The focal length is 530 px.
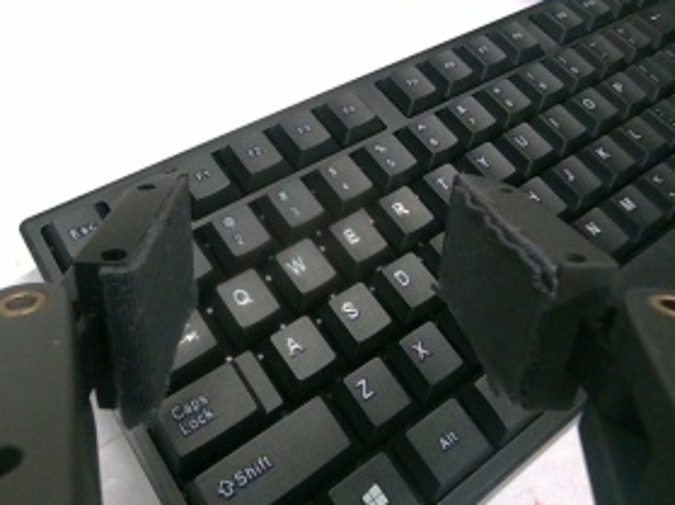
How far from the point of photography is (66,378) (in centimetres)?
6.0

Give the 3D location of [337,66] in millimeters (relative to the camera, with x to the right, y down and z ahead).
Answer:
(-1, -78, 222)

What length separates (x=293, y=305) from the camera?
14.3 centimetres

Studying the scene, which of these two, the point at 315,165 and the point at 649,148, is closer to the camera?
the point at 315,165

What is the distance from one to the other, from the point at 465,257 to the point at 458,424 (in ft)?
0.17

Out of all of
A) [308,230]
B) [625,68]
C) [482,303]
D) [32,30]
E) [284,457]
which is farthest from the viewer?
[625,68]

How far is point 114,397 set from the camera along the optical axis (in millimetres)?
80

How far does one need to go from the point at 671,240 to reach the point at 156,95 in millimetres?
185

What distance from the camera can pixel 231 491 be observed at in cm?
11.4

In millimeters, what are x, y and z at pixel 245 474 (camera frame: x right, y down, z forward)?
(-21, 51, 116)

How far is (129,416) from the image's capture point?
0.08m

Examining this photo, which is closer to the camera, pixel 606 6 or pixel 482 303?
pixel 482 303

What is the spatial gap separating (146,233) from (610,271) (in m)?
0.07

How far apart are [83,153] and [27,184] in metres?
0.02

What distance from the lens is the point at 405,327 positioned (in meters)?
0.15

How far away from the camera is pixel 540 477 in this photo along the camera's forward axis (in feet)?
0.49

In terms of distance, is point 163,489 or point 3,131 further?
point 3,131

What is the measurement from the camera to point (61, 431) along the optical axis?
0.173ft

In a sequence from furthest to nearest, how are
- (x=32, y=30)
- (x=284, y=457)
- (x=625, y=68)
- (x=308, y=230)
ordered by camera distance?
(x=625, y=68) → (x=32, y=30) → (x=308, y=230) → (x=284, y=457)

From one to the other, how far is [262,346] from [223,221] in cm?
3.8

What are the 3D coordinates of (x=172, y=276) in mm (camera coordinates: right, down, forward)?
(-30, 4, 94)

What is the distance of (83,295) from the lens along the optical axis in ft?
0.25

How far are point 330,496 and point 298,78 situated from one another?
0.519 ft
